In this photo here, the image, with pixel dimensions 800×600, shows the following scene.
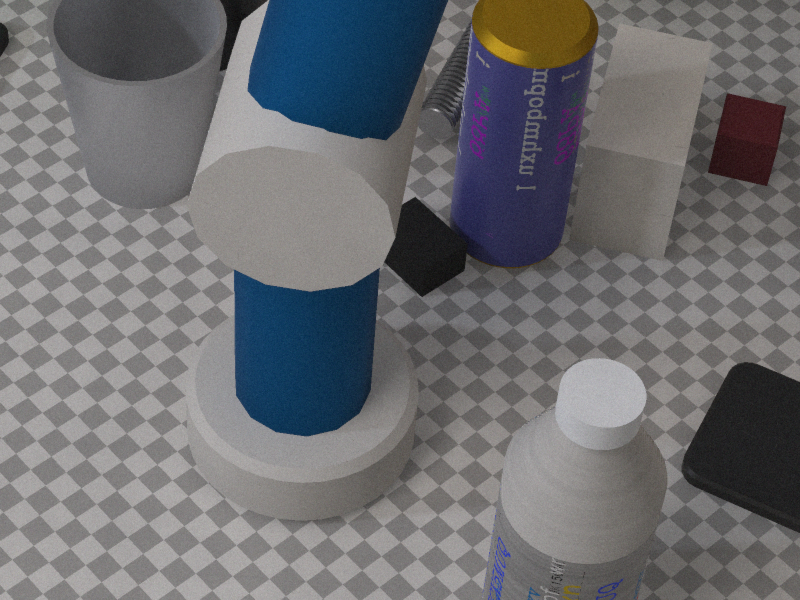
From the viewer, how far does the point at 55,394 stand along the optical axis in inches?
34.95

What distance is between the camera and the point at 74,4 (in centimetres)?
92.4

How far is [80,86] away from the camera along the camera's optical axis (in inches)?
35.21

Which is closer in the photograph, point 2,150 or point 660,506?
point 660,506

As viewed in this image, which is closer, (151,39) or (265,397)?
(265,397)

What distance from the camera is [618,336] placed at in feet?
3.039

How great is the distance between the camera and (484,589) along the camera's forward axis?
0.806 meters

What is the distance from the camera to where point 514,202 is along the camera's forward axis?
0.909 meters

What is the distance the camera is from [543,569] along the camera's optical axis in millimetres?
748

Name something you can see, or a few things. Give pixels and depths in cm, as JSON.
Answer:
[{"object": "block", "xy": [425, 249], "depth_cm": 92.8}]

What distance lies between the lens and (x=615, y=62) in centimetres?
94.9

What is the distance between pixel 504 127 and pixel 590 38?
0.174 ft

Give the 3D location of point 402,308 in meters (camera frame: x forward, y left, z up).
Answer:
(0.930, -0.001, -0.004)

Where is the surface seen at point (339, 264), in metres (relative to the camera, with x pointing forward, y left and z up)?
(0.736, 0.021, 0.013)

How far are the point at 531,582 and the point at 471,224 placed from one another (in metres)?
0.222

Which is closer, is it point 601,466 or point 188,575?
point 601,466

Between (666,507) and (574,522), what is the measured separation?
0.498ft

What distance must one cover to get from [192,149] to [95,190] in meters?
0.057
